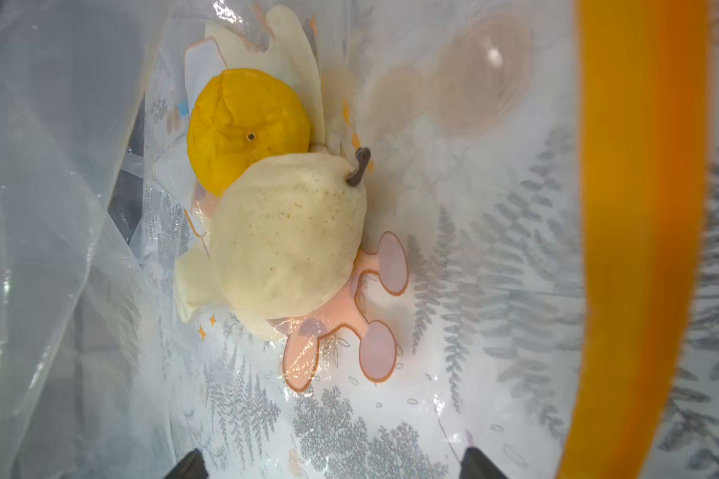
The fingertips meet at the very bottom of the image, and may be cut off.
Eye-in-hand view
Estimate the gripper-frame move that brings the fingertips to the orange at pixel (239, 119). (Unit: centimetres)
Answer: 4.9 left, 8.0 up, 13.1 forward
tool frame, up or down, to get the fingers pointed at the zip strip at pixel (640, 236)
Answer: up
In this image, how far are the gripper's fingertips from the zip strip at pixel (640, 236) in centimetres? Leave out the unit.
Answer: 10.4
